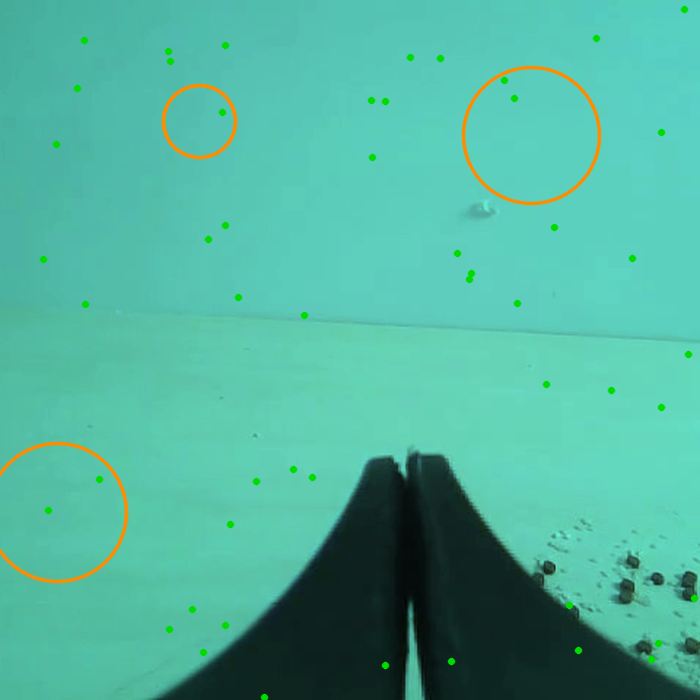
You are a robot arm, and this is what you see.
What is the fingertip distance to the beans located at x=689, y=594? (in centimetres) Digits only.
35
